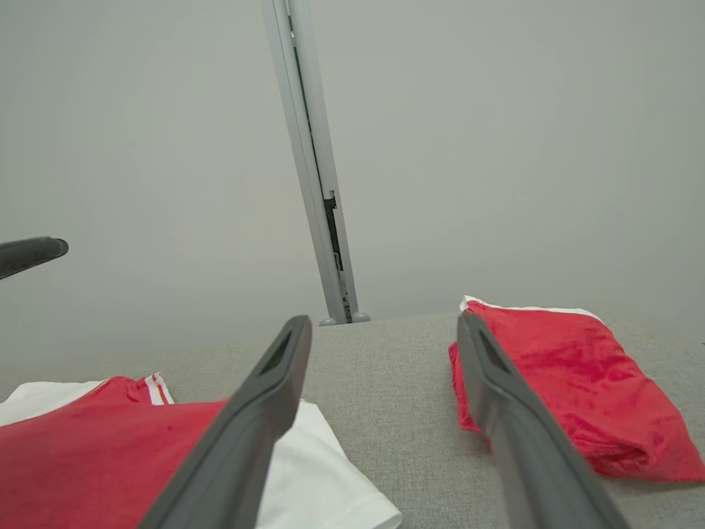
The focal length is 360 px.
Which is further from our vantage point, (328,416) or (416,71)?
(416,71)

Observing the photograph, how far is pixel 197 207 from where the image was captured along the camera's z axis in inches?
27.93

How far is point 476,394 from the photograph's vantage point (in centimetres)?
8.1

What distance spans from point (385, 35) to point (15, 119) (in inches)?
25.95

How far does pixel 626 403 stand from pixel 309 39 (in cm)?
66.5

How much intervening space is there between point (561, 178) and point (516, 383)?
0.70m

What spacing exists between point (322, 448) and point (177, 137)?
0.63 m

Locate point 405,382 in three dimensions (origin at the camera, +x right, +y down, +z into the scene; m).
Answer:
(0.048, 0.108, 0.321)

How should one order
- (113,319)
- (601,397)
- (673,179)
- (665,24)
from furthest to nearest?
1. (113,319)
2. (673,179)
3. (665,24)
4. (601,397)

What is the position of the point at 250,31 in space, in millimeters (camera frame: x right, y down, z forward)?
(-164, -375, 619)

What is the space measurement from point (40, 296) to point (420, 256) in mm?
794

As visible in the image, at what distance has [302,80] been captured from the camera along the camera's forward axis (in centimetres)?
64.8

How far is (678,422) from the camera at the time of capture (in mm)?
197

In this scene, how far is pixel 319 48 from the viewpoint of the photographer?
0.63 meters

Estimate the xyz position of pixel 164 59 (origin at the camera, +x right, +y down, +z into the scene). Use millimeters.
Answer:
(-309, -336, 637)

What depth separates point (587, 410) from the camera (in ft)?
0.74

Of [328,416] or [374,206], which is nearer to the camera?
[328,416]

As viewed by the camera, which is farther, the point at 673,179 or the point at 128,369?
the point at 673,179

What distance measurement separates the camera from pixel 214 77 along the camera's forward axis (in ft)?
2.11

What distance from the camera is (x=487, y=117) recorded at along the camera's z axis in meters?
0.64

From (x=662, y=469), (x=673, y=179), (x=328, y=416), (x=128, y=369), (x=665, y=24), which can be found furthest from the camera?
(x=673, y=179)

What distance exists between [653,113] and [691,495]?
67.2 centimetres

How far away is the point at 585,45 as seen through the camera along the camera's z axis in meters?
0.59
